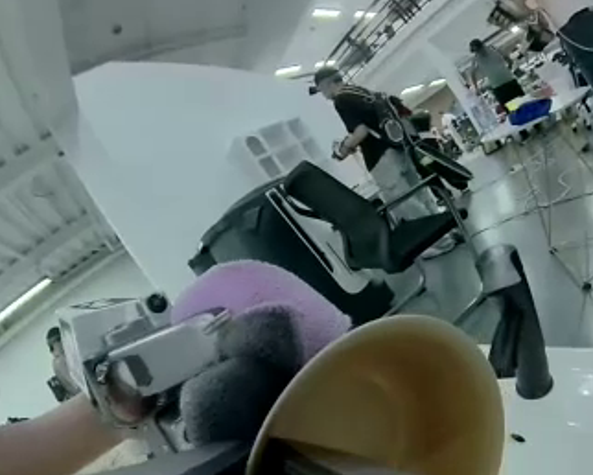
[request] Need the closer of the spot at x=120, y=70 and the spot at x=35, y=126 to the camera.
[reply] The spot at x=35, y=126 is closer.
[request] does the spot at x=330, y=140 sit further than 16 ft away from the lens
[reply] no
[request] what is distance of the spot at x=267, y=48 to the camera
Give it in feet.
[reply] The depth is 22.9 ft.
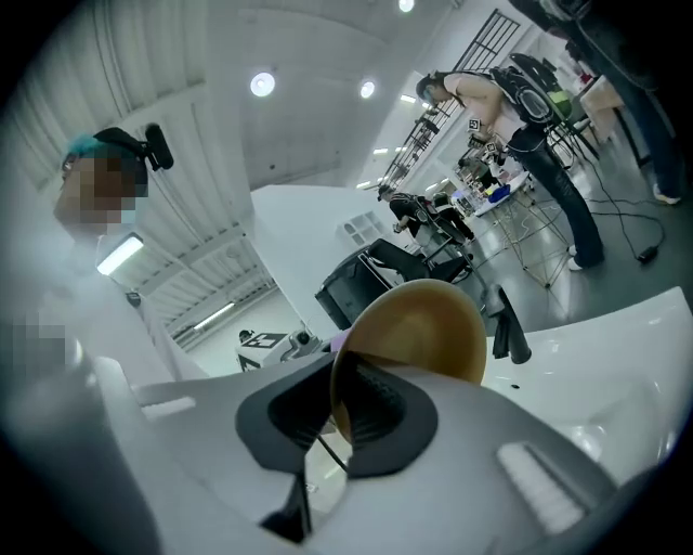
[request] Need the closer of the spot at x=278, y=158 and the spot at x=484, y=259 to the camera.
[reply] The spot at x=484, y=259 is closer.
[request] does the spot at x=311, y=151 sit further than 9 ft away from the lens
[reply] yes
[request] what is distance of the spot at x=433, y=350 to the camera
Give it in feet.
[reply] The depth is 0.4 ft.
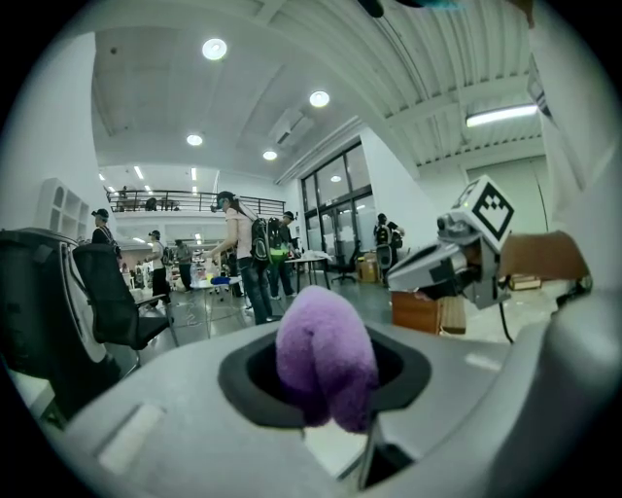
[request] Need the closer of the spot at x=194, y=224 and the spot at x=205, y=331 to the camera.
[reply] The spot at x=205, y=331 is closer.
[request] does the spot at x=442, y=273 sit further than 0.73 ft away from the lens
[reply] no
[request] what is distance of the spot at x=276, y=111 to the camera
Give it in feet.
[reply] The depth is 12.2 ft.
